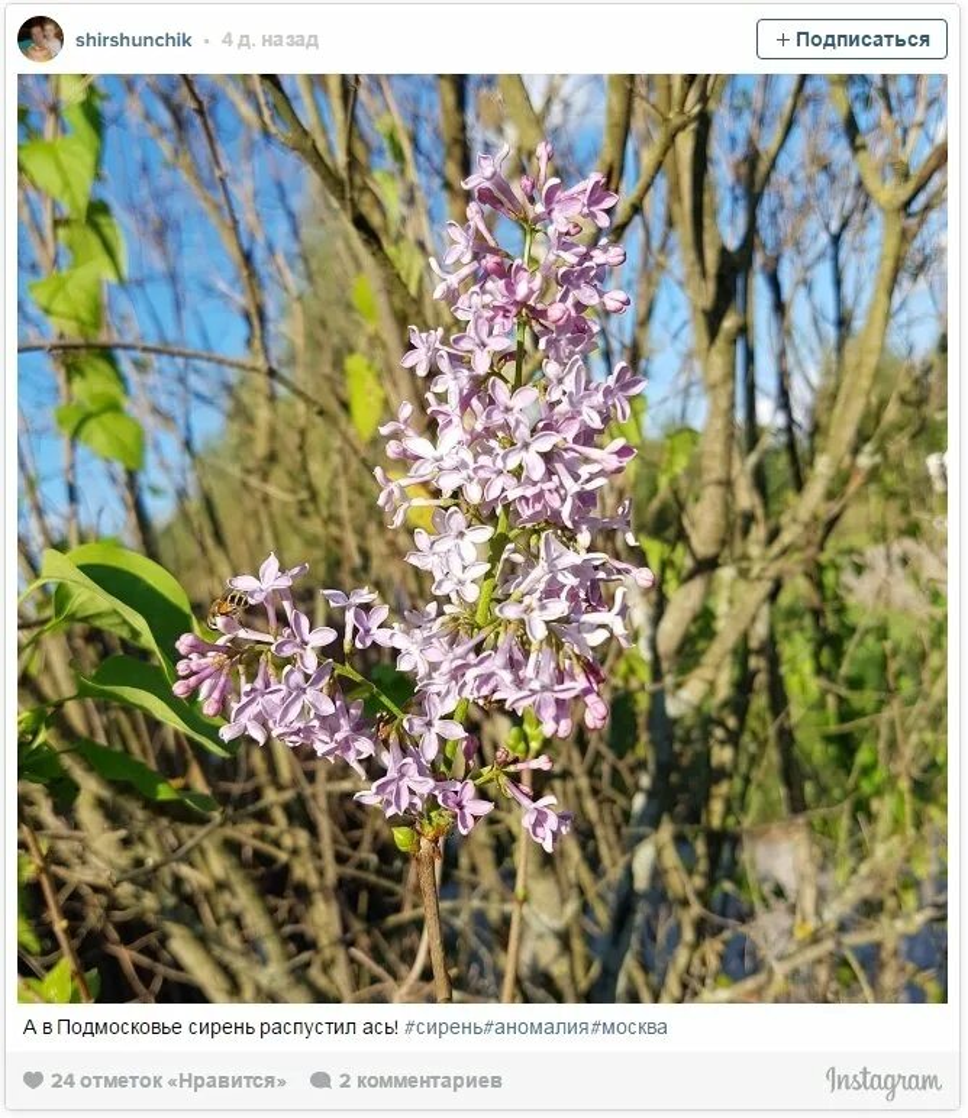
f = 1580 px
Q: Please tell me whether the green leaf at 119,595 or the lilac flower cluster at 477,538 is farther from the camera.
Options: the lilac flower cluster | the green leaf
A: the green leaf
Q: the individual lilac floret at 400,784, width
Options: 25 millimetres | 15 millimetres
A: 15 millimetres
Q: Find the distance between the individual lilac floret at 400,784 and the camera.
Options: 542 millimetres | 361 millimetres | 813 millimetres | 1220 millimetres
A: 361 millimetres
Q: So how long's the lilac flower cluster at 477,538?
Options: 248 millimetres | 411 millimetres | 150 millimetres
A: 150 millimetres
